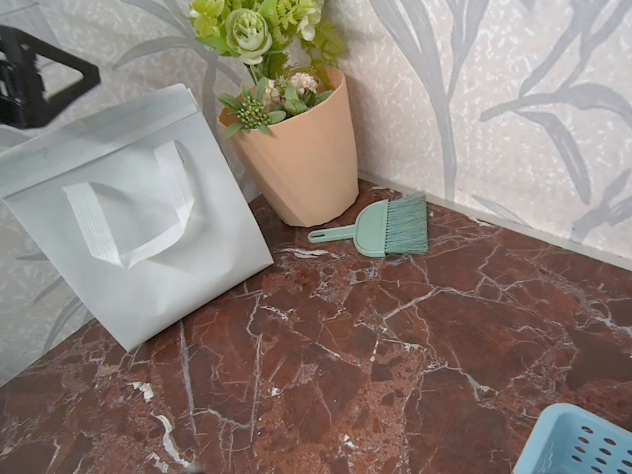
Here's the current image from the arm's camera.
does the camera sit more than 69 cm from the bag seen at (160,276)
No.
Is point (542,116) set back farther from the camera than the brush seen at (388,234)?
No.
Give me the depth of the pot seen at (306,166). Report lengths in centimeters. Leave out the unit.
57.6
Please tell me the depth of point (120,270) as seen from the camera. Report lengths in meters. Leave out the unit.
0.521
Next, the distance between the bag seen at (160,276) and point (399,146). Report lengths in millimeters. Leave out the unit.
417
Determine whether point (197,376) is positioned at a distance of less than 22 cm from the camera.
No.
